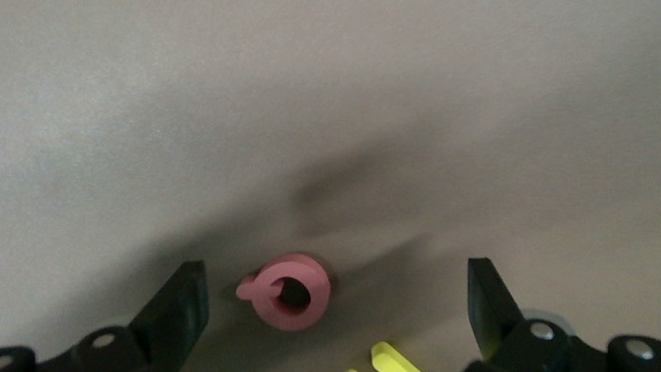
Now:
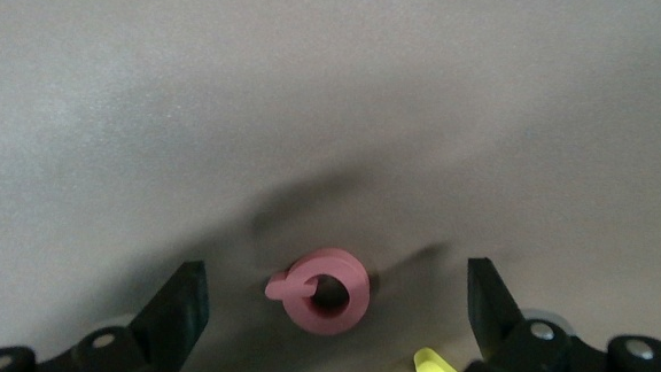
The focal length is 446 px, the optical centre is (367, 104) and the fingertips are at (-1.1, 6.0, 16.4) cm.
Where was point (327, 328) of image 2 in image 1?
[291, 325]
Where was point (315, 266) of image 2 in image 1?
[281, 270]
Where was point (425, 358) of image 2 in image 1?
[379, 351]
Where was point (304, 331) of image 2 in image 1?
[270, 327]
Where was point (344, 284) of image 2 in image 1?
[306, 285]
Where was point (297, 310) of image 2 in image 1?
[265, 308]
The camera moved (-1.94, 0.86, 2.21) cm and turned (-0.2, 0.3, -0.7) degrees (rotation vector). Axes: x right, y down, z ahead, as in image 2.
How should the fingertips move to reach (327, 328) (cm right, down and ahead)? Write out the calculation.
In image 1: (291, 325)
Lens distortion: small
Corrected for the turn = (291, 325) rotated by (0.2, -0.3, 0.7) degrees = (286, 322)
Parallax in x = 286 - 327 = -41 px
Pixels from centre = 286 - 367 = -81 px
Depth = (focal length × move right - pixels from centre × move ahead) / parallax = (446 × (-1.94) - (-81) × 2.21) / (-41) = (-865.24 - (-179.01)) / (-41) = -686.23 / (-41) = 16.7 cm
Right of the camera = (x - centre x) × depth / focal length = (327 - 367) × 16.7 / 446 = -1.5 cm
Down from the camera = (y - centre y) × depth / focal length = (328 - 104) × 16.7 / 446 = 8.4 cm
From the fingertips = (right, down, depth) - fingertips = (-1.5, 8.4, 16.7) - (-1.1, 6.0, 16.4) = (-0.4, 2.4, 0.3) cm
Is that point where the fingertips would close? no
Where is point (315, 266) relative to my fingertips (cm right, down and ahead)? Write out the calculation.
In image 1: (281, 270)
Lens distortion: small
Corrected for the turn = (281, 270) rotated by (0.2, -0.3, 0.7) degrees = (277, 267)
Parallax in x = 277 - 315 = -38 px
Pixels from centre = 277 - 367 = -90 px
Depth = (focal length × move right - pixels from centre × move ahead) / parallax = (446 × (-1.94) - (-90) × 2.21) / (-38) = (-865.24 - (-198.9)) / (-38) = -666.34 / (-38) = 17.5 cm
Right of the camera = (x - centre x) × depth / focal length = (315 - 367) × 17.5 / 446 = -2.0 cm
Down from the camera = (y - centre y) × depth / focal length = (266 - 104) × 17.5 / 446 = 6.4 cm
From the fingertips = (right, down, depth) - fingertips = (-2.0, 6.4, 17.5) - (-1.1, 6.0, 16.4) = (-0.9, 0.4, 1.1) cm
Is that point where the fingertips would close? maybe
